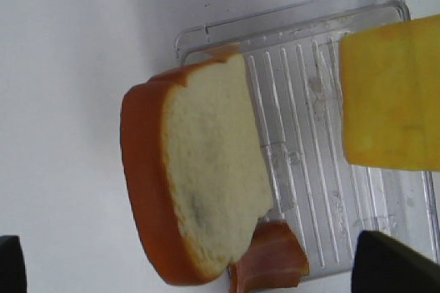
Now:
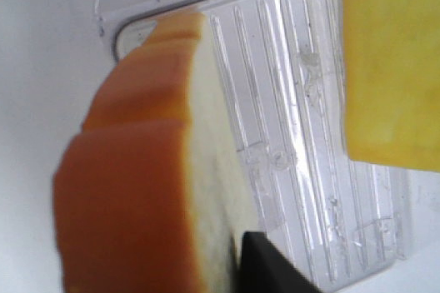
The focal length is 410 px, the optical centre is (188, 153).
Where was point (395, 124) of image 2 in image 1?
[373, 134]
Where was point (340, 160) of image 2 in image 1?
[341, 163]
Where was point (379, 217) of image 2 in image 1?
[376, 215]
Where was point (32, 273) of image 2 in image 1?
[120, 209]
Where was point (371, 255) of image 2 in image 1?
hidden
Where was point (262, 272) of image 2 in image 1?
on the gripper
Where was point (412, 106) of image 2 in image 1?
[382, 120]
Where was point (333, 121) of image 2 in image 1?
[335, 133]
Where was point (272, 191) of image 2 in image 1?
[287, 180]
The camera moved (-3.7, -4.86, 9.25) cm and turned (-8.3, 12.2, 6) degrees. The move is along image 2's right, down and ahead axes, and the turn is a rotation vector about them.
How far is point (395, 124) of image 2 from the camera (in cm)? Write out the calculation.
Match in image 1: (373, 134)
Lens distortion: small
Corrected for the turn = (373, 134) rotated by (8.3, -12.2, -6) degrees = (273, 63)
Shift in x = 273 − 395 = -122 px
Pixels from centre = 273 − 188 = 85 px
Depth = (focal length × move right − pixels from centre × move ahead) ÷ shift = (410 × (-3.7) − 85 × 9.25) ÷ (-122) = (-1517 − 786.25) ÷ (-122) = -2303.25 ÷ (-122) = 18.9 cm
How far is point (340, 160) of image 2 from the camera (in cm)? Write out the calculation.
Match in image 1: (341, 163)
Lens distortion: small
Corrected for the turn = (341, 163) rotated by (8.3, -12.2, -6) degrees = (246, 93)
Shift in x = 246 − 340 = -94 px
Pixels from centre = 246 − 188 = 58 px
Depth = (focal length × move right − pixels from centre × move ahead) ÷ shift = (410 × (-3.7) − 58 × 9.25) ÷ (-94) = (-1517 − 536.5) ÷ (-94) = -2053.5 ÷ (-94) = 21.8 cm
